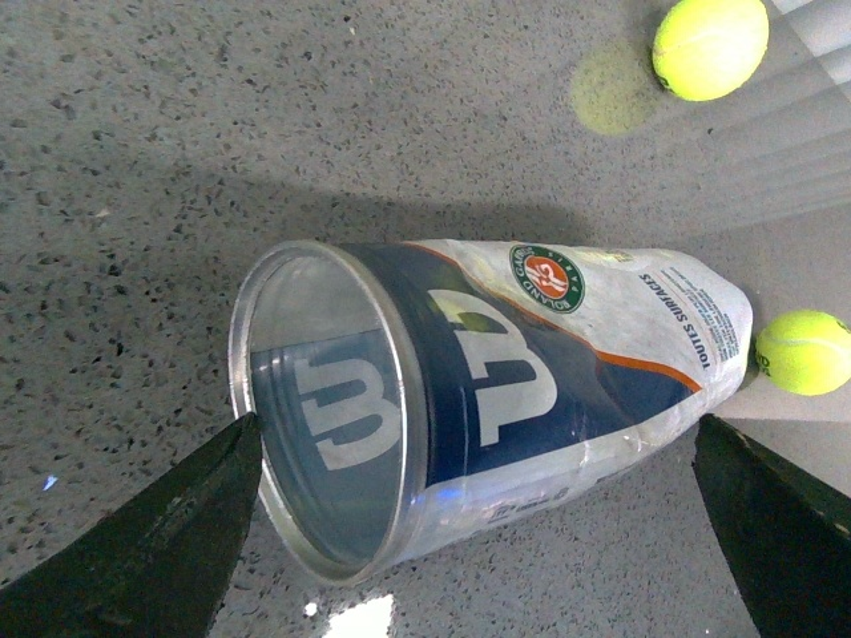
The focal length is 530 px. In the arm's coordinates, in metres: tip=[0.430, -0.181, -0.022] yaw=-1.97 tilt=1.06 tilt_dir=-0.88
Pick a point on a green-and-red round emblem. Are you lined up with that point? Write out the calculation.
Green-and-red round emblem: at (545, 278)
Spot straight below the gripper: (467, 438)
Gap right in the image ~ 0.056 m
Gap up in the image ~ 0.060 m
Image right, in the arm's axes = (cos(yaw), sin(yaw)) = (cos(-1.97), sin(-1.97)) = (-0.389, -0.921)
Image up, in the arm's axes = (-sin(yaw), cos(yaw)) = (0.921, -0.389)
Move = gap right * image right + gap up * image up = 0.056 * (-0.389, -0.921) + 0.060 * (0.921, -0.389) = (0.033, -0.075) m
Goal = tip + move = (0.430, -0.181) + (0.033, -0.075) = (0.463, -0.256) m
Distance to move = sqrt(0.033**2 + (-0.075)**2) = 0.082 m
Lined up (within 0.02 m)? 0.082 >= 0.02, so no
